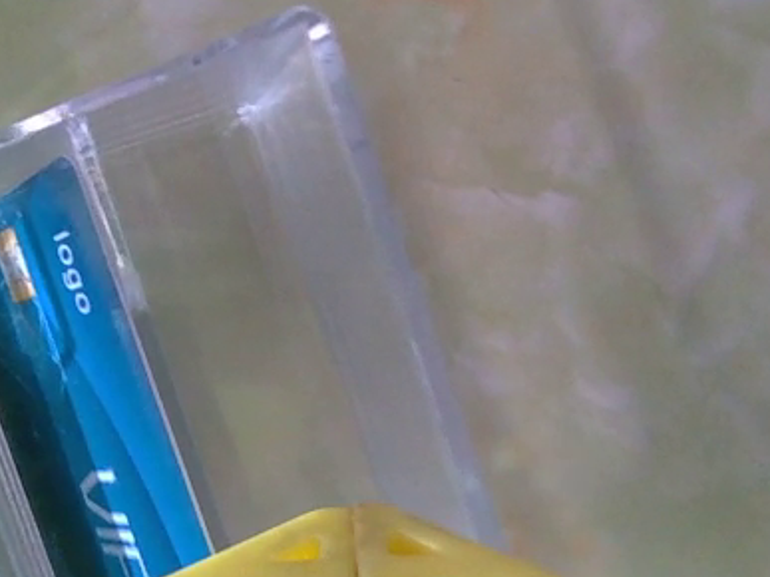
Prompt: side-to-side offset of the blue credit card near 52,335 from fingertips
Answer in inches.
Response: 1.7 left

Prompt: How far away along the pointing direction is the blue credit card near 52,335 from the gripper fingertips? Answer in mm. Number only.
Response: 28

